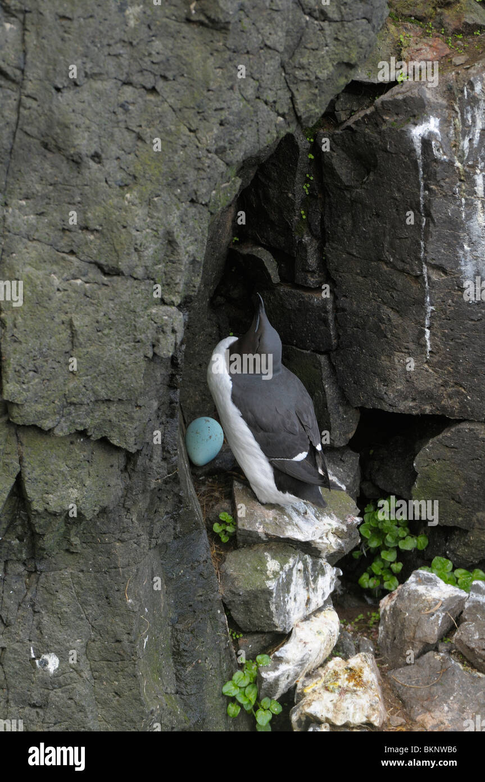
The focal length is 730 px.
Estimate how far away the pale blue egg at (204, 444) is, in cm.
536.7
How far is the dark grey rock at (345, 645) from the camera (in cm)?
557.8
